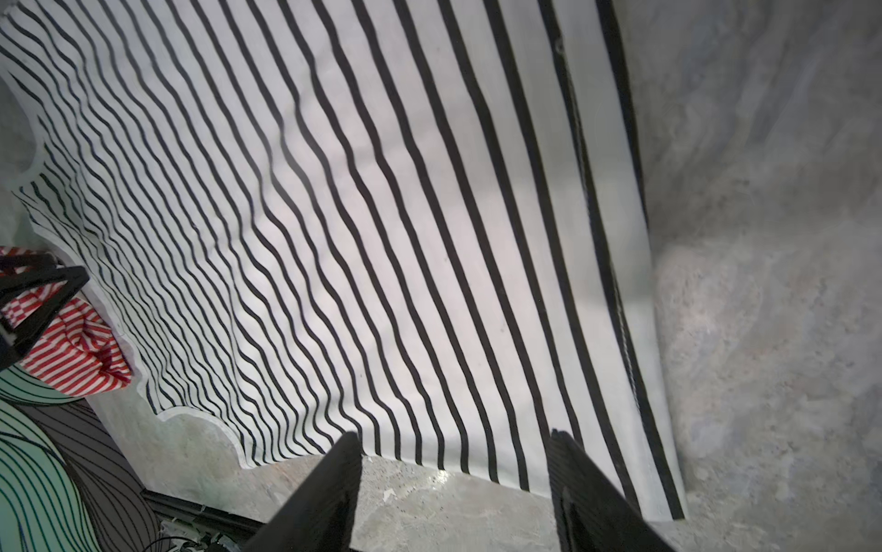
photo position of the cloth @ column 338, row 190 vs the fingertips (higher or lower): Higher.
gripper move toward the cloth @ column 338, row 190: Left by 6.2 centimeters, up by 4.7 centimeters, forward by 11.5 centimeters.
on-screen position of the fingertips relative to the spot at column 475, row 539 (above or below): Above.
